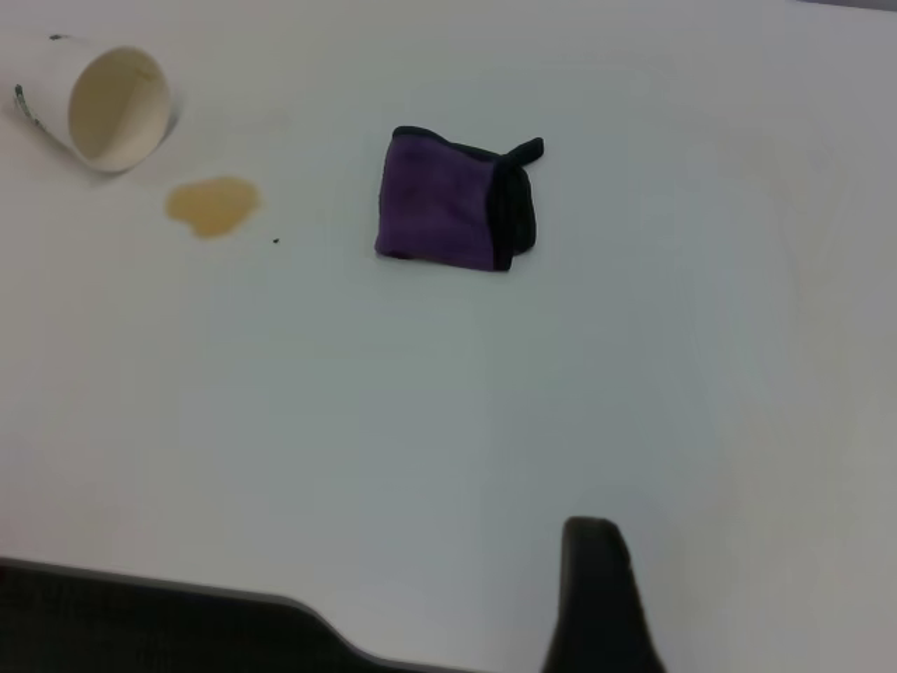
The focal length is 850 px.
Before I do anything, I need to know how wide the stain @ (219, 204) is. (in m) Tell me briefly. The width across the stain @ (219, 204) works out to 0.065 m.
The stain @ (219, 204) to the cup @ (101, 97), how far, in m? Tell me briefly. The distance of the stain @ (219, 204) from the cup @ (101, 97) is about 0.113 m.
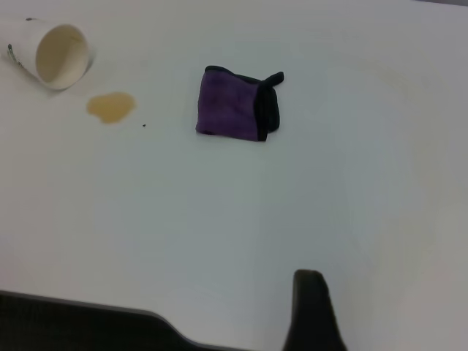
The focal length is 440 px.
The cup @ (53, 50) to the stain @ (111, 107), how far, in m? Tell me briefly. The distance of the cup @ (53, 50) from the stain @ (111, 107) is about 0.112 m.
